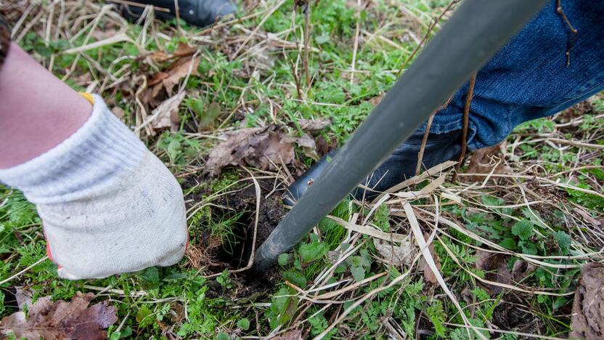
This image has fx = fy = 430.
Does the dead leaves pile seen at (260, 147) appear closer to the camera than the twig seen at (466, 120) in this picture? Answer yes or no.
no
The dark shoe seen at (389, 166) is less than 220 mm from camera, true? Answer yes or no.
no
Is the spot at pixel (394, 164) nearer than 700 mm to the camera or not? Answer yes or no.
yes
